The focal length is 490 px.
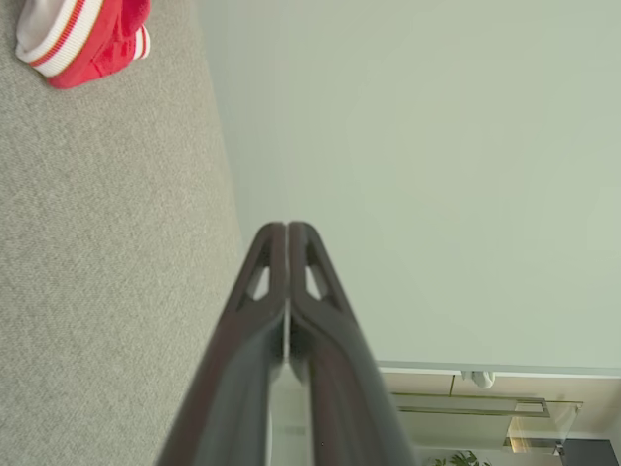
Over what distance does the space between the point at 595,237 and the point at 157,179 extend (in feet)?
2.788

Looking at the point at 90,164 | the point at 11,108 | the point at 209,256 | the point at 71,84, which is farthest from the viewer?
the point at 209,256

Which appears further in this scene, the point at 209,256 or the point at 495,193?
the point at 495,193

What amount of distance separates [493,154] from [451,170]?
0.221ft

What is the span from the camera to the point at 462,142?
78.9cm

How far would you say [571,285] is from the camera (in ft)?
3.139

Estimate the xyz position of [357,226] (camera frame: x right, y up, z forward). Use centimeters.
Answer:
(8.5, 1.3, 90.6)

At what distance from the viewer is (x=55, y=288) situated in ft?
0.609

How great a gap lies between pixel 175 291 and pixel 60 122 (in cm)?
13.9

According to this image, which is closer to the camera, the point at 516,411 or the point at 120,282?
the point at 120,282

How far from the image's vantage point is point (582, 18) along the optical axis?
667 mm

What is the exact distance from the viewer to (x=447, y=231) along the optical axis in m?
0.899

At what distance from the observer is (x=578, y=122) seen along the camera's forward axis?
2.489 feet

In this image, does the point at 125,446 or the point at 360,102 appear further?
the point at 360,102

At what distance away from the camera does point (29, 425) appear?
6.98 inches

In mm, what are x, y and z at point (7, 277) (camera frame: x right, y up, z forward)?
(-105, -16, 161)

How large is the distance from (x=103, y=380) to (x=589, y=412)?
496.3cm

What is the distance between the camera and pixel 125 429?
24.3cm

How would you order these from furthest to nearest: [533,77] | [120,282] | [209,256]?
1. [533,77]
2. [209,256]
3. [120,282]

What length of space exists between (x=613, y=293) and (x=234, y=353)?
1.065 meters

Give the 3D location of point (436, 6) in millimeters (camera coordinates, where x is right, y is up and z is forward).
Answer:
(172, 310, 666)

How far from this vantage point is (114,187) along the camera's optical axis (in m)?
0.224

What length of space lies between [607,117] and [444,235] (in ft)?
1.019
